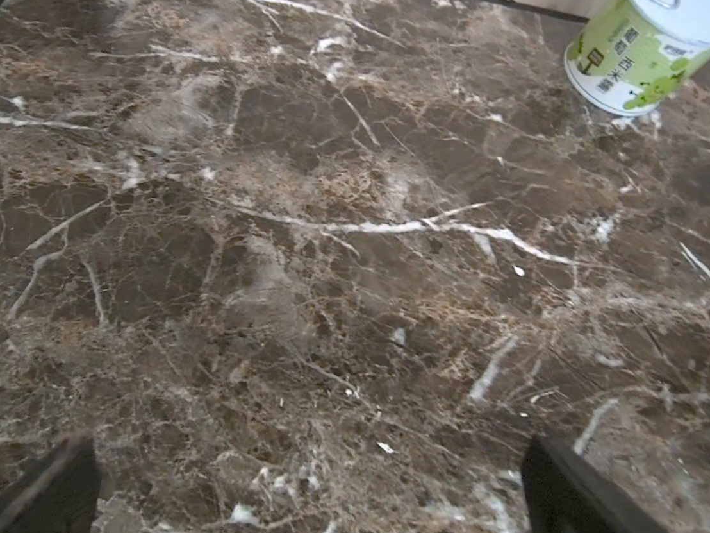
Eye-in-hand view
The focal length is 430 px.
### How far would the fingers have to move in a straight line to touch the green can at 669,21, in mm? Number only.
323

